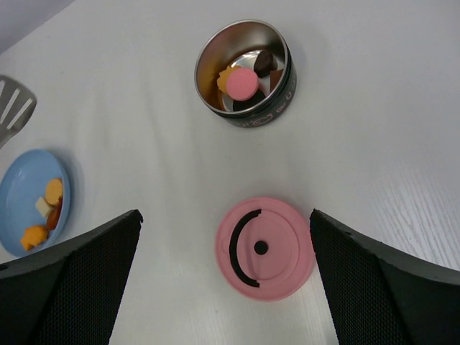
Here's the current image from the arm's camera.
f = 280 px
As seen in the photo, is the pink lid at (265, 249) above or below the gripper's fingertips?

below

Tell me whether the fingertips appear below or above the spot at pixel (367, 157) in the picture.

below

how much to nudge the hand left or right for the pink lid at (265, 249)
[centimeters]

right by 4.6 centimeters

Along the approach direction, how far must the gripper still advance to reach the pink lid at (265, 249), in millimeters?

~66 millimeters

